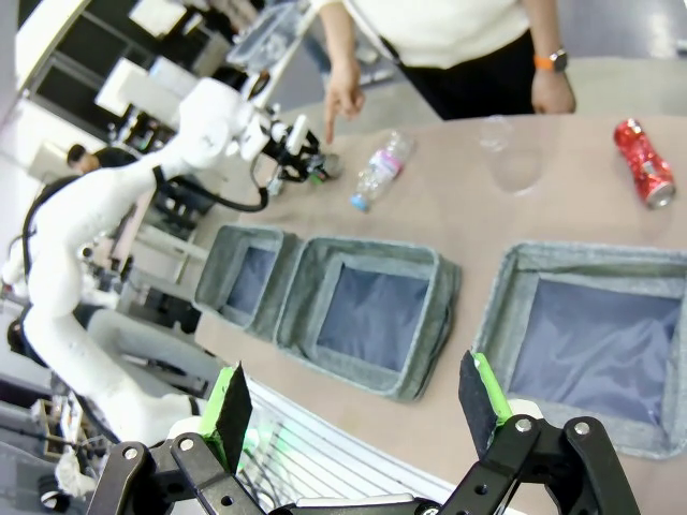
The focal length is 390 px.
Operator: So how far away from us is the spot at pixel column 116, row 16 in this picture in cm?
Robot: 471 cm
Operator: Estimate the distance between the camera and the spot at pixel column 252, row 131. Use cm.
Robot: 74 cm
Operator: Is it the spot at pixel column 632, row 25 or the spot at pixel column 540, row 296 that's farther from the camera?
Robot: the spot at pixel column 632, row 25
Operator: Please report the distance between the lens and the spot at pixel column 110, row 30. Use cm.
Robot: 478 cm
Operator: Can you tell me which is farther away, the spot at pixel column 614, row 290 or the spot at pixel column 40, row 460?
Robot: the spot at pixel column 40, row 460
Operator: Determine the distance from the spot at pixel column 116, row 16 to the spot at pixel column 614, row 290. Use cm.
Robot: 717 cm
